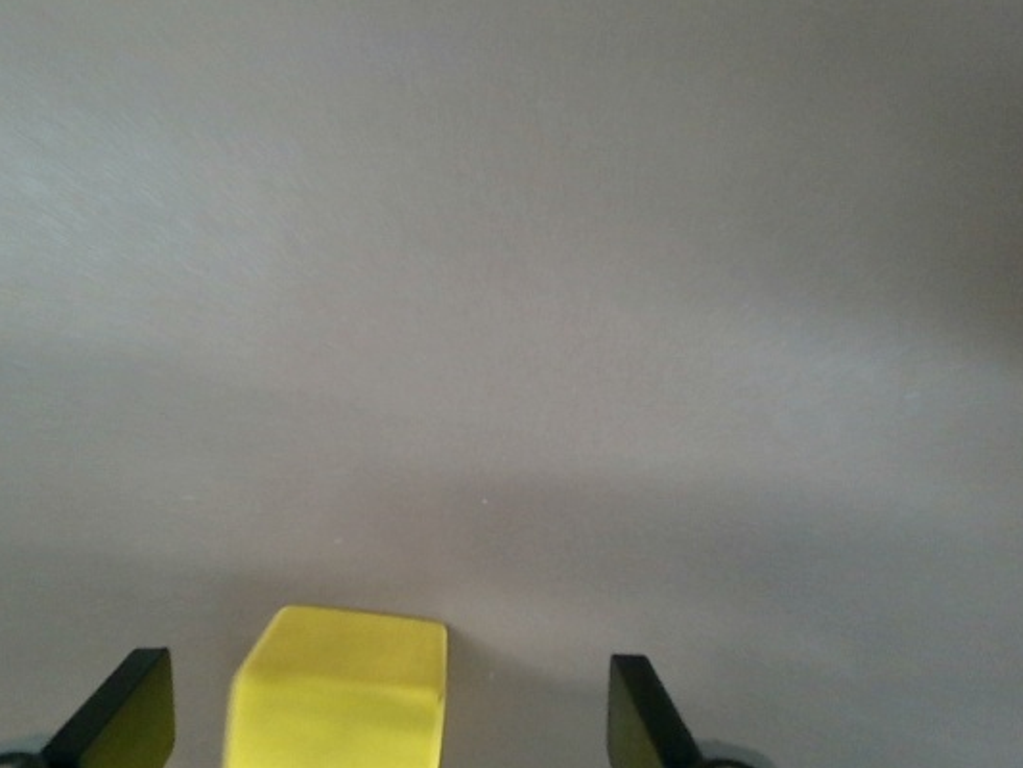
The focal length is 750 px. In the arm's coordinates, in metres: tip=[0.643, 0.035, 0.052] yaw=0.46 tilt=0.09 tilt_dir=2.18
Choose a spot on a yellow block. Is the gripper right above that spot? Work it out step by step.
Yellow block: at (336, 705)
Where the gripper would land: (409, 604)
Offset right in the image: about -0.014 m
Offset up in the image: about -0.010 m
Image right, in the arm's axes = (cos(yaw), sin(yaw)) = (cos(0.46), sin(0.46)) = (0.896, 0.444)
Image up, in the arm's axes = (-sin(yaw), cos(yaw)) = (-0.444, 0.896)
Move = offset right * image right + offset up * image up = -0.014 * (0.896, 0.444) + (-0.010) * (-0.444, 0.896) = (-0.008, -0.015) m
Goal = tip + move = (0.643, 0.035) + (-0.008, -0.015) = (0.635, 0.020) m
Distance to move = sqrt((-0.008)^2 + (-0.015)^2) = 0.017 m
Lined up (within 0.02 m)? 0.017 < 0.02, so yes
